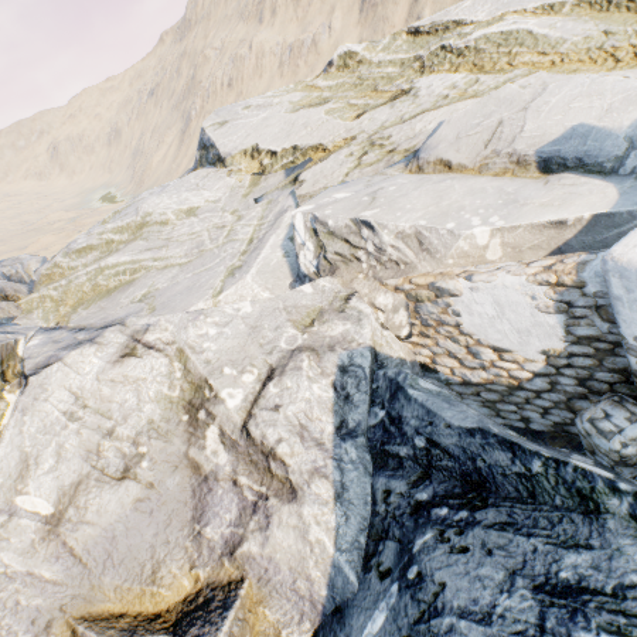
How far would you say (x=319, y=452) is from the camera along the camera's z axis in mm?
5694

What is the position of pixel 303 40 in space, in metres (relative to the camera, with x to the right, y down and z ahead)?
(-2.13, -39.16, 59.78)

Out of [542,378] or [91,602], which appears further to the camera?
[542,378]

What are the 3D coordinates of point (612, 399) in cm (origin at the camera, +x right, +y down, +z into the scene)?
(365, 98, 578)

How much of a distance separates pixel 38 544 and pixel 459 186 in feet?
25.8

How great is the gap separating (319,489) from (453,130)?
23.9 feet

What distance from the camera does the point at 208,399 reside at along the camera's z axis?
20.4 ft

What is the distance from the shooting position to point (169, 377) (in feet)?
21.3

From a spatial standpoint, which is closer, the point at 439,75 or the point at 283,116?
the point at 439,75

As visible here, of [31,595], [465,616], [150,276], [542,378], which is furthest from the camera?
[150,276]

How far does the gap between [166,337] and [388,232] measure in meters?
3.66

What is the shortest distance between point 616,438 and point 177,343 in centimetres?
569

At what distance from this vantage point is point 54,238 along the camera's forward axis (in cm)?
4948

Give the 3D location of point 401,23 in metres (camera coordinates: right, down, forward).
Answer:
(9.11, -32.71, 46.93)

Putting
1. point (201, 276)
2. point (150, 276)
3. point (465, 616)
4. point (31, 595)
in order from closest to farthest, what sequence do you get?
point (465, 616)
point (31, 595)
point (201, 276)
point (150, 276)

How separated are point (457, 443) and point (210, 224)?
936 cm

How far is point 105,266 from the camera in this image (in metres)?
13.4

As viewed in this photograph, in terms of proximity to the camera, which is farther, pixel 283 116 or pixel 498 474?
pixel 283 116

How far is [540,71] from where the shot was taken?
1067 cm

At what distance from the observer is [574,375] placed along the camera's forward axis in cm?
617

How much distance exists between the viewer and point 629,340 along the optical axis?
515cm

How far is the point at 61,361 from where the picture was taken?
20.8 ft

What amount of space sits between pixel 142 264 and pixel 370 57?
10098 millimetres
